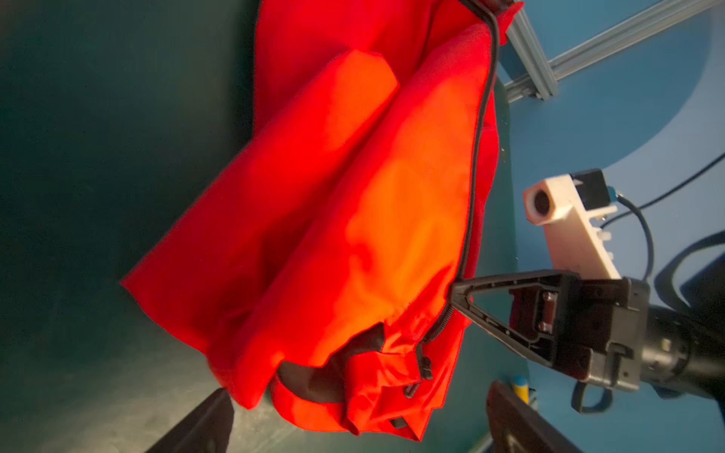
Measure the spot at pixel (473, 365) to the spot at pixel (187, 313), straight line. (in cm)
Approx. 43.1 cm
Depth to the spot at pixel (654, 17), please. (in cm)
Approx. 47.6 cm
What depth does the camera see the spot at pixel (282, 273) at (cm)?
Approx. 13.2 cm
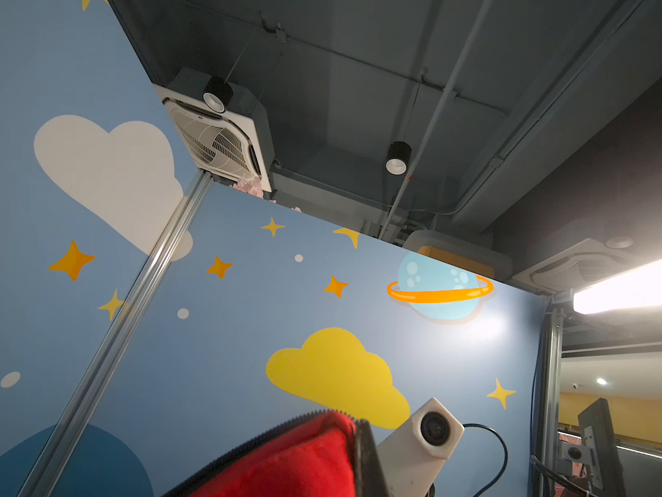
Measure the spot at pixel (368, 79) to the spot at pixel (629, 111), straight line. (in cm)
Approx. 193.0 cm
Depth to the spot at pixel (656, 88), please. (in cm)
Approx. 181.3 cm
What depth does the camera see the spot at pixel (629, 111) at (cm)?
Approx. 195.3 cm
